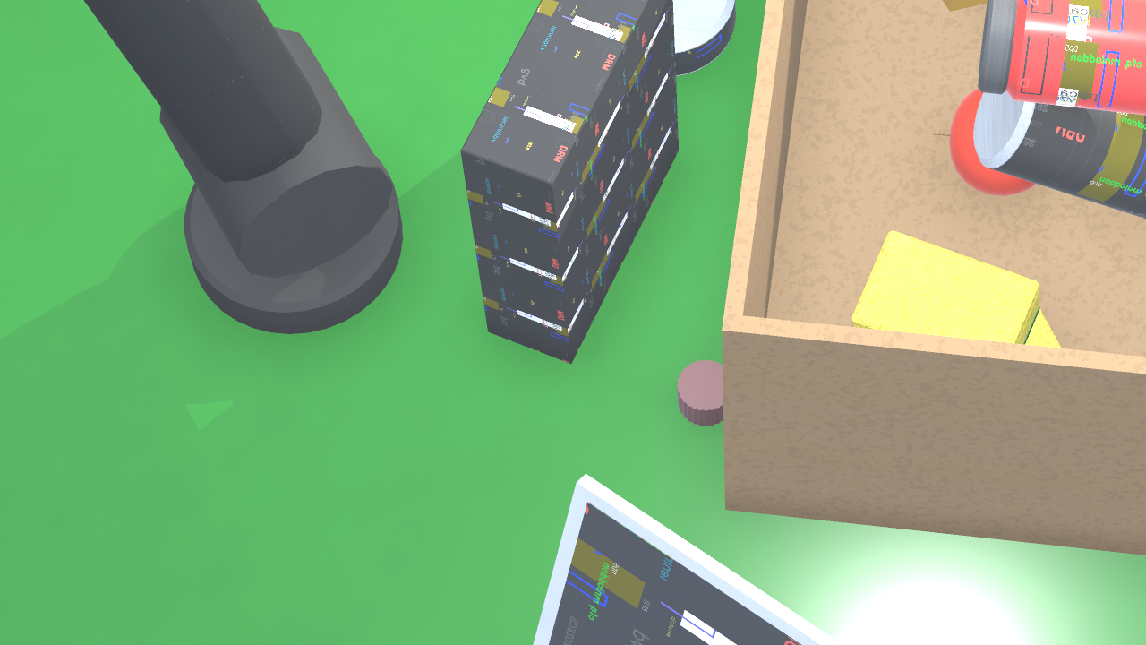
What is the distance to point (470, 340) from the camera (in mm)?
1973

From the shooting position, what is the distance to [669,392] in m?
1.952

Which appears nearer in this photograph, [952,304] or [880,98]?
[952,304]

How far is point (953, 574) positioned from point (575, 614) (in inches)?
9.57

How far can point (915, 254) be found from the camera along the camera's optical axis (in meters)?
1.900

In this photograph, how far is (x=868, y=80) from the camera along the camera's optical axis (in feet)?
6.687

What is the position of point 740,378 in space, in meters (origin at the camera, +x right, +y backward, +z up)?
(0.087, -1.767, -0.029)

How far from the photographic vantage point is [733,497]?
1.900 m

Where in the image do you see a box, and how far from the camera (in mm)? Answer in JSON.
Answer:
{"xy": [569, 164], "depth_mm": 1797}

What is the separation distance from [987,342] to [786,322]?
0.332 feet

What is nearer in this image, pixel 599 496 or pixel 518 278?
pixel 599 496

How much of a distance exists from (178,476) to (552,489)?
214 millimetres

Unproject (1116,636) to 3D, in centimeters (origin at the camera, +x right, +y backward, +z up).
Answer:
(29.9, -187.0, -17.3)

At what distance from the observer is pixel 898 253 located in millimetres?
1902

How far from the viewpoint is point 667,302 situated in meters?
1.979

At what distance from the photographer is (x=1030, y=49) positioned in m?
1.822

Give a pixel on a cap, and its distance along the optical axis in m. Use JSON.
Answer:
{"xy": [701, 392], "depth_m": 1.928}

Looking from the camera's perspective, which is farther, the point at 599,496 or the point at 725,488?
the point at 725,488

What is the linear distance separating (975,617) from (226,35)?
1.723ft
